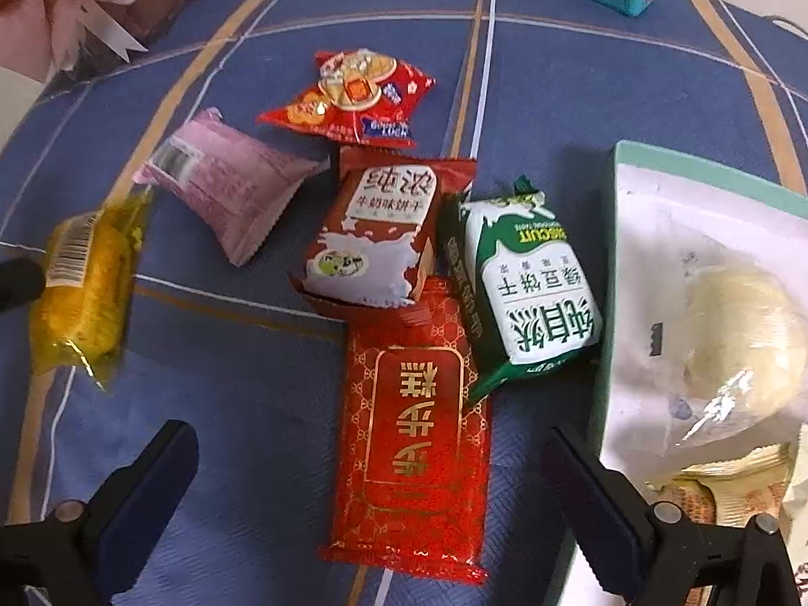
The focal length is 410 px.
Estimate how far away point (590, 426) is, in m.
0.12
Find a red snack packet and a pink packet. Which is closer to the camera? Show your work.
Red snack packet: pixel (411, 482), depth ≈ 13.0 cm
Pink packet: pixel (228, 176), depth ≈ 17.8 cm
Compare the depths: 13.0 < 17.8
Closer to the camera: red snack packet
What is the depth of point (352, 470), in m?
0.14
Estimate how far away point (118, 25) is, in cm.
28.5
